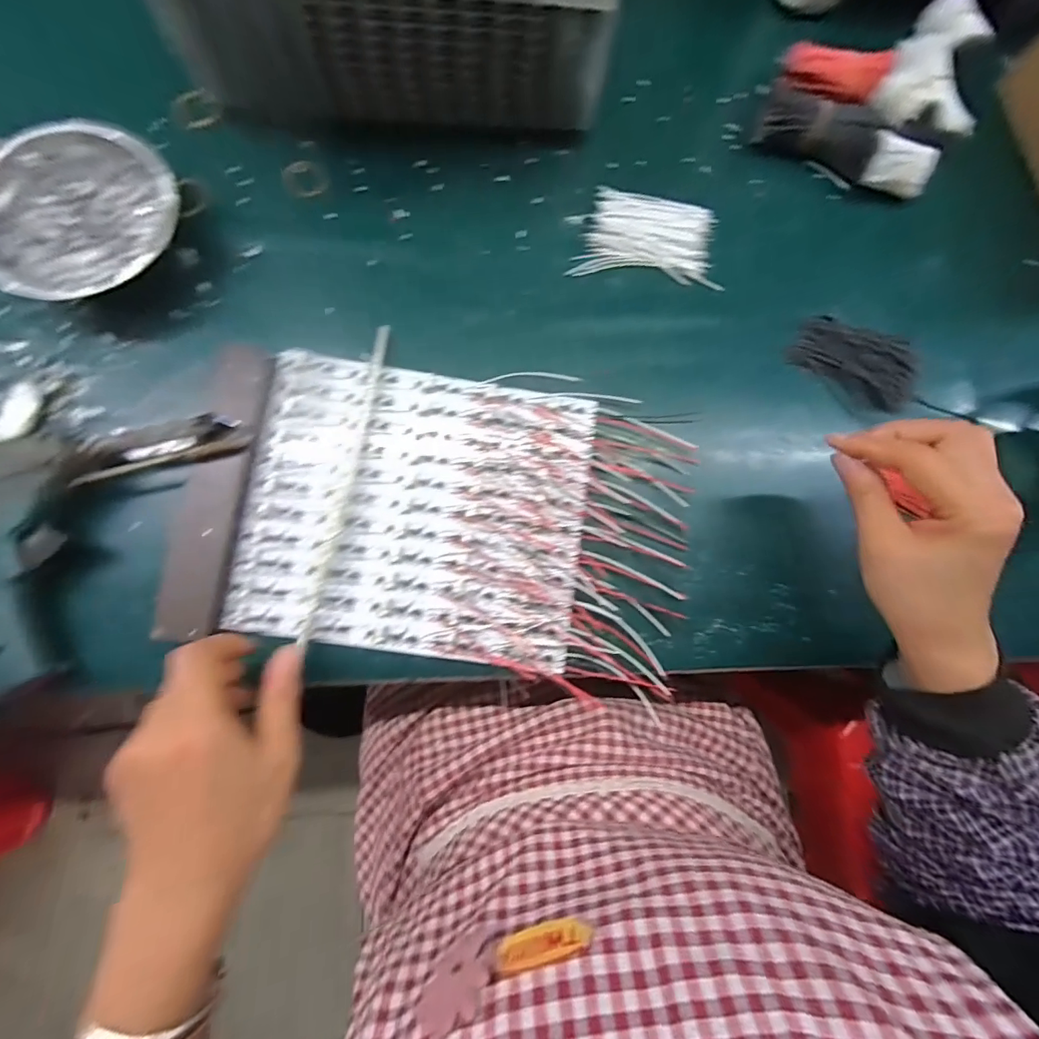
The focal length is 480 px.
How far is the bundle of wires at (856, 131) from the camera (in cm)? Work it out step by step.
Endpoints: (760, 106), (930, 180)
Actual size ≈ 15.3 cm
Size in the image = √((930 - 760)² + (180 - 106)²) = 185 px
Distance = focal length · actual size / size in the image = 480 · 15.3 / 185 = 39.7 cm
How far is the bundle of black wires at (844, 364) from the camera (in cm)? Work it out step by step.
Endpoints: (788, 347), (915, 387)
Actual size ≈ 10.5 cm
Size in the image = √((915 - 788)² + (387 - 347)²) = 133 px
Distance = focal length · actual size / size in the image = 480 · 10.5 / 133 = 37.9 cm
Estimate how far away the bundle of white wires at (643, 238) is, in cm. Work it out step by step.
Endpoints: (566, 274), (722, 289)
Actual size ≈ 12.6 cm
Size in the image = √((722 - 566)² + (289 - 274)²) = 157 px
Distance = focal length · actual size / size in the image = 480 · 12.6 / 157 = 38.5 cm
